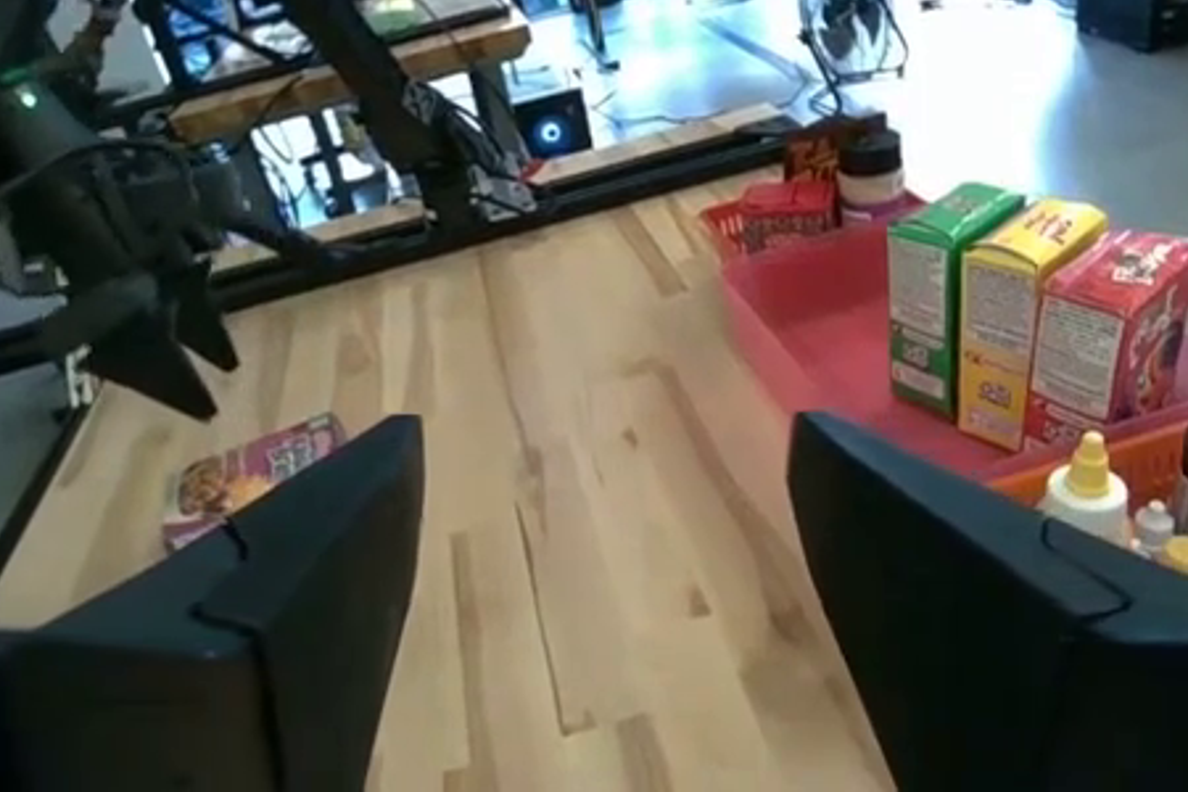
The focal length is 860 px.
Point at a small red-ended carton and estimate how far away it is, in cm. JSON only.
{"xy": [1120, 294], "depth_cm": 39.1}
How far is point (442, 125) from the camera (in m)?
0.818
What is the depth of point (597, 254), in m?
0.818
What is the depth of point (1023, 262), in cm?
42.7
